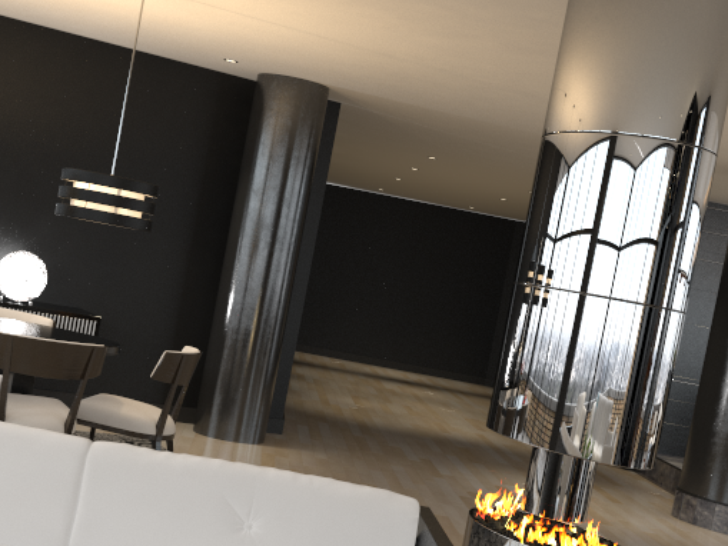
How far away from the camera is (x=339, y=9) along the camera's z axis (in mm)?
6649

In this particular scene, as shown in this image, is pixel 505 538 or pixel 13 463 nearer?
pixel 13 463

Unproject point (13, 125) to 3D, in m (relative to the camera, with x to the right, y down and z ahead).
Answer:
(-2.52, -1.06, 9.16)

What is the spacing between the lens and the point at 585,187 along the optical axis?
4677 mm

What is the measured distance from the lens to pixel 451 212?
804 inches

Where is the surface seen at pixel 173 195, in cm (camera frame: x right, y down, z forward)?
(-146, -59, 972)

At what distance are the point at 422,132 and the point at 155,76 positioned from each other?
265 cm

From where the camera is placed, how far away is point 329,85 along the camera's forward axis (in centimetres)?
943

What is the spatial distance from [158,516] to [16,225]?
613cm

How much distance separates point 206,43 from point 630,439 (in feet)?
16.4

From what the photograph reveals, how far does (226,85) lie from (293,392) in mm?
4828

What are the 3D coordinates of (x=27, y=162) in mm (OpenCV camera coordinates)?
(-2435, -799, 9220)

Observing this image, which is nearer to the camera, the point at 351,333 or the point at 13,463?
the point at 13,463

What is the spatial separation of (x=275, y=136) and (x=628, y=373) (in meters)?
5.27

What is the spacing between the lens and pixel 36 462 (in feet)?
11.5

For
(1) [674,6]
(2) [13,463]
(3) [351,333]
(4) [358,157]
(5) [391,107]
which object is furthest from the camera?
(3) [351,333]

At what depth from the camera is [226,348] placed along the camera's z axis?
937 centimetres

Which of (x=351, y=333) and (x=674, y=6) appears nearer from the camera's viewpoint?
(x=674, y=6)

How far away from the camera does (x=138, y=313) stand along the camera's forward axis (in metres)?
9.66

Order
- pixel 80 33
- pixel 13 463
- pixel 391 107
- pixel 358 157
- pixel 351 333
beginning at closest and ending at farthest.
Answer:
1. pixel 13 463
2. pixel 80 33
3. pixel 391 107
4. pixel 358 157
5. pixel 351 333

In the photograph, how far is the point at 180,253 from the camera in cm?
978

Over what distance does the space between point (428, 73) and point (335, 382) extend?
835 centimetres

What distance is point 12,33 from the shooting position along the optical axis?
29.9 feet
